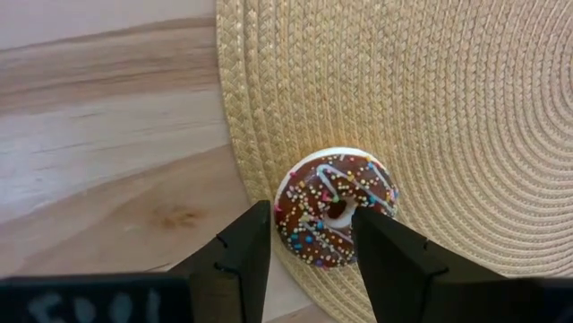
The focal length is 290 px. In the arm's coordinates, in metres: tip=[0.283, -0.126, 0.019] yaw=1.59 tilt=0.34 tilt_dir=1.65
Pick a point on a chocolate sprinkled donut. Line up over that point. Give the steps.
Chocolate sprinkled donut: pixel (337, 180)
Where the gripper would land: (315, 215)
Error right in the image ≈ 0.005 m
Error up in the image ≈ 0.016 m
Image right, in the arm's axes = (cos(yaw), sin(yaw)) = (cos(1.59), sin(1.59)) = (-0.019, 1.000)
Image up, in the arm's axes = (-sin(yaw), cos(yaw)) = (-1.000, -0.019)
Move = error right × image right + error up × image up = 0.005 × (-0.019, 1.000) + 0.016 × (-1.000, -0.019) = (-0.016, 0.005) m
New position = tip + move = (0.283, -0.126) + (-0.016, 0.005) = (0.267, -0.121) m
Length of the move = √((-0.016)² + 0.005²) = 0.017 m
Lined up before the move (within 0.02 m)? 0.017 < 0.02, so yes
